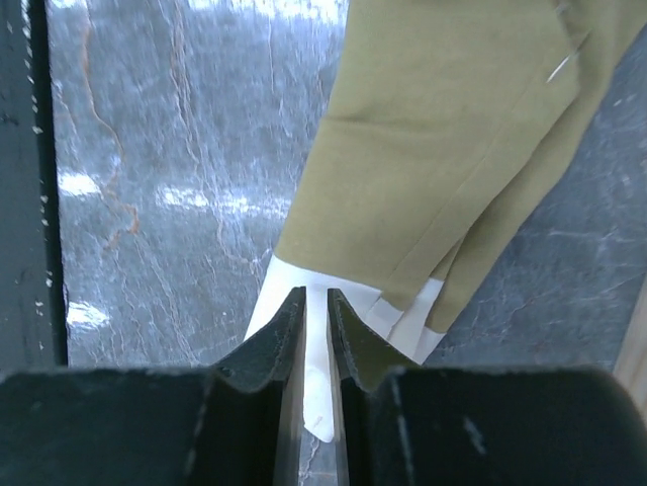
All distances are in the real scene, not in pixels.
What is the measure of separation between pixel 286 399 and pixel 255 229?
11.0 centimetres

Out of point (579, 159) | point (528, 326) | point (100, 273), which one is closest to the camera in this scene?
point (579, 159)

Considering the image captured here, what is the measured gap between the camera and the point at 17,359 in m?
0.220

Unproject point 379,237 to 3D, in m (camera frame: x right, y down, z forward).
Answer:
(0.023, -0.003, 0.158)

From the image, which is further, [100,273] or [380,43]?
[100,273]

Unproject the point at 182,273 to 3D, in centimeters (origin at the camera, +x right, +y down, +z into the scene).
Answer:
(-6.8, 1.4, 19.2)

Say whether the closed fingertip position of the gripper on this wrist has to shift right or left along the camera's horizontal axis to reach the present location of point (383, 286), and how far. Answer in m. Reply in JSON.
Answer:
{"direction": "right", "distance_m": 0.028}

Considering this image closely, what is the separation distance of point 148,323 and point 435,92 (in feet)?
0.564

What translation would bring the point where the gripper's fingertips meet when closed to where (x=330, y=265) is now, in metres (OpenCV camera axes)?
(0.005, -0.012, 0.016)

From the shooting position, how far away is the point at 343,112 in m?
0.148

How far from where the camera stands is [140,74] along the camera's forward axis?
169 millimetres

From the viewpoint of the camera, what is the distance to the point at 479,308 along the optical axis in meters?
0.175

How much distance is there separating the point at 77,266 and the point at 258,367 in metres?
0.164

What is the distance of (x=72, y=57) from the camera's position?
0.171 meters

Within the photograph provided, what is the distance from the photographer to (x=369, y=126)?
14.7cm

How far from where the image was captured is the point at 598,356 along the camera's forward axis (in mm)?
174

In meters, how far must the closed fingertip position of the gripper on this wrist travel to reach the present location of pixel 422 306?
0.047

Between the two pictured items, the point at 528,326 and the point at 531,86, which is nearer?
the point at 531,86

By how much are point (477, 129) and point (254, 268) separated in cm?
11.2

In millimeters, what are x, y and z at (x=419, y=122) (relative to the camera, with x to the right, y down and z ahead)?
(36, -44, 144)

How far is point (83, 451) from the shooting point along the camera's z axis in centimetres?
3.0

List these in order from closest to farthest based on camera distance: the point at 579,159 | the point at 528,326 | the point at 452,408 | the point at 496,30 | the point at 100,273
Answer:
the point at 452,408 < the point at 496,30 < the point at 579,159 < the point at 528,326 < the point at 100,273

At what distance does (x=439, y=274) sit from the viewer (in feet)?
0.525

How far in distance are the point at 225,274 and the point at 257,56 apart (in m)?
0.097

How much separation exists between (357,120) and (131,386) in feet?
0.431

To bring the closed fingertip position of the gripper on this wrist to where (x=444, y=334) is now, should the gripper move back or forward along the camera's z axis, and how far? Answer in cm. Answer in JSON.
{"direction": "forward", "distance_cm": 2.2}
